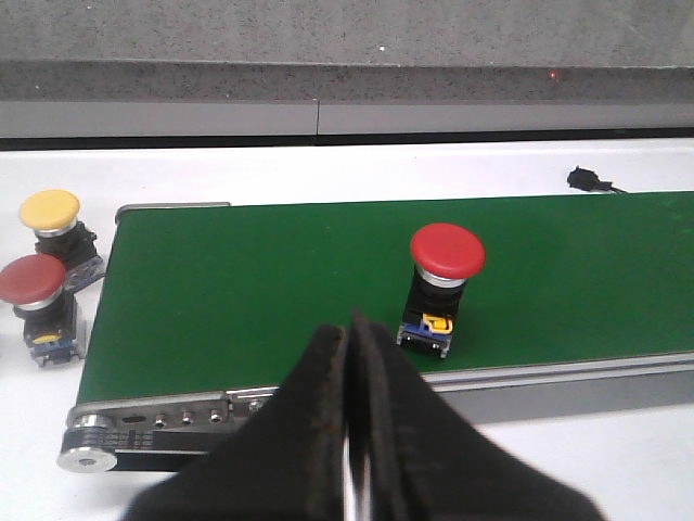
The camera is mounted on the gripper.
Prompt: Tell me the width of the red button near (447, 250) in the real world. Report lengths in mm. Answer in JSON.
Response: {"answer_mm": 39}

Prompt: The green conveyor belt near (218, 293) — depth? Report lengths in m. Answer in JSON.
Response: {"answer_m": 0.334}

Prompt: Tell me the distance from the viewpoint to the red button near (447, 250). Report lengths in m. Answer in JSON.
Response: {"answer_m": 0.282}

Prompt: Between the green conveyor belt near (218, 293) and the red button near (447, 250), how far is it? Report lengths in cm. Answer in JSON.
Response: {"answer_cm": 14.6}

